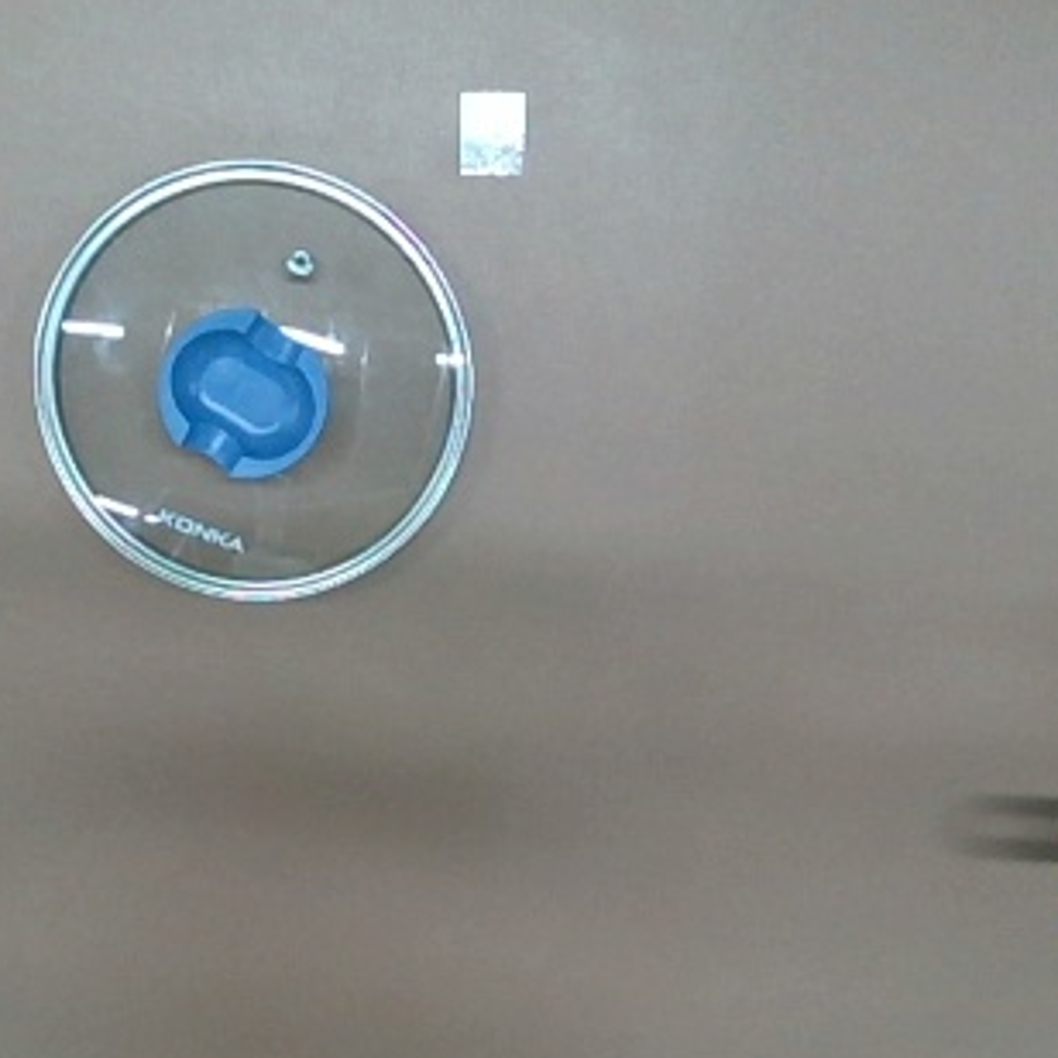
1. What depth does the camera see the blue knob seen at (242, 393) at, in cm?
Close to 47.9 centimeters.
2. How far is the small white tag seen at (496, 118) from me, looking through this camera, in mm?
Its depth is about 511 millimeters.
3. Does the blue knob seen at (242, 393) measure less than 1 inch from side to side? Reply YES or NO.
NO
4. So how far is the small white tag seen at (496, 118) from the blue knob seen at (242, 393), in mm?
~149 millimeters
